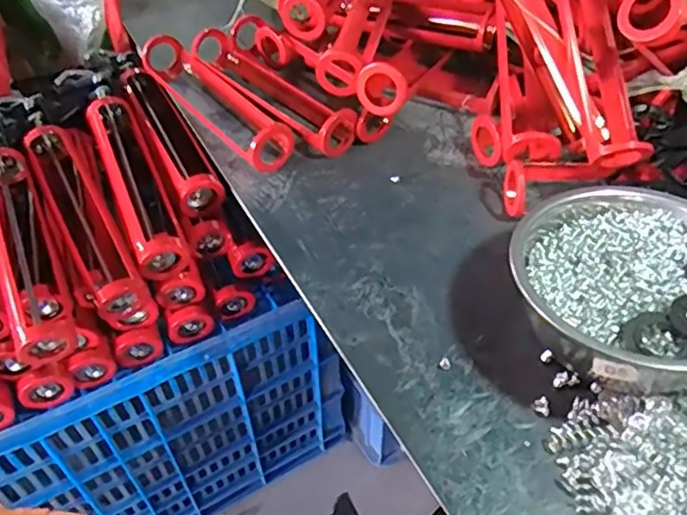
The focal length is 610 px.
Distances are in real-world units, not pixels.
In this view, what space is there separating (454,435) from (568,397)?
0.309 feet

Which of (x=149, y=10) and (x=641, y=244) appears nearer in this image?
(x=641, y=244)

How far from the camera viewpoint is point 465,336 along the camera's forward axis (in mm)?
508

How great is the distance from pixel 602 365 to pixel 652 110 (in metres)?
0.302

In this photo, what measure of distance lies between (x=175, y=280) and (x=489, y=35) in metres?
0.468

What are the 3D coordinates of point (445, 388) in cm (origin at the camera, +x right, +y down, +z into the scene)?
(7.9, 10.1, 47.4)

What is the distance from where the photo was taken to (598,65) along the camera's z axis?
1.997 ft

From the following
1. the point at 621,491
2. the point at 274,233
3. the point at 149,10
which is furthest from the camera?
the point at 149,10

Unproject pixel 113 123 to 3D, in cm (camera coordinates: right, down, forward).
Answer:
(-28.7, -16.7, 76.4)

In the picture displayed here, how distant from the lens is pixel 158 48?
0.750 metres

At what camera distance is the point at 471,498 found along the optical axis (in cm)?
41.6

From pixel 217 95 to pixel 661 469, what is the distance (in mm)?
607

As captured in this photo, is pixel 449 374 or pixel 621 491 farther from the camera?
pixel 449 374

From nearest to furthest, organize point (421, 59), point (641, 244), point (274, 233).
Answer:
point (641, 244) < point (274, 233) < point (421, 59)

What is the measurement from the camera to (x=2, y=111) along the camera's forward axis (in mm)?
720

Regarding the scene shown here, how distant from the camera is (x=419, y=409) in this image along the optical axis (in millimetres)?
463

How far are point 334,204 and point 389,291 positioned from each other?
0.411 feet

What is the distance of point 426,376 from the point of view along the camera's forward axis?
481mm

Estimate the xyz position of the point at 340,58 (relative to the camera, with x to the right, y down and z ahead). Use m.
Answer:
(-0.003, -0.214, 0.658)

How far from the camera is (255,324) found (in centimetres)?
74.6

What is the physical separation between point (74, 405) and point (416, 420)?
1.369 feet

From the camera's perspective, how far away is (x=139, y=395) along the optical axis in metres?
0.713

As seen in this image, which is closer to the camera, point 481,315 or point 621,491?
point 621,491
